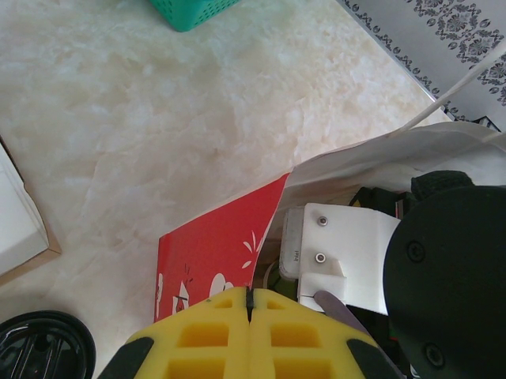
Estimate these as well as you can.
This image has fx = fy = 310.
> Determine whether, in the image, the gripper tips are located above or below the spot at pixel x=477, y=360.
above
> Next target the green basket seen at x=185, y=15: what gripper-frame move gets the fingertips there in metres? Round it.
left 0.08 / up 0.10 / forward 0.35
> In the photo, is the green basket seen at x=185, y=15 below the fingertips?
no
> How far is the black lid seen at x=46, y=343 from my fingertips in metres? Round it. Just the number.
0.26
